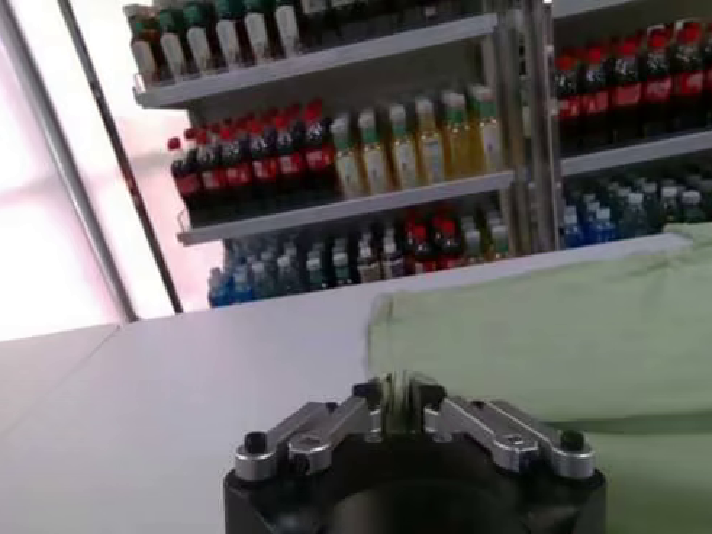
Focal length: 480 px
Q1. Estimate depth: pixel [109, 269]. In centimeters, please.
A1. 203.9 cm

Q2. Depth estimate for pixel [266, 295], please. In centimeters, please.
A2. 134.5 cm

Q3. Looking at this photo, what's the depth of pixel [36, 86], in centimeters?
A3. 179.6 cm

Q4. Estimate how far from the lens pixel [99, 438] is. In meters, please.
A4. 0.388 m

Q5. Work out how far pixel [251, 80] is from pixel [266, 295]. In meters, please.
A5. 0.558 m

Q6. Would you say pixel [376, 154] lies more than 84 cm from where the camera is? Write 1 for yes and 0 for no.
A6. 1

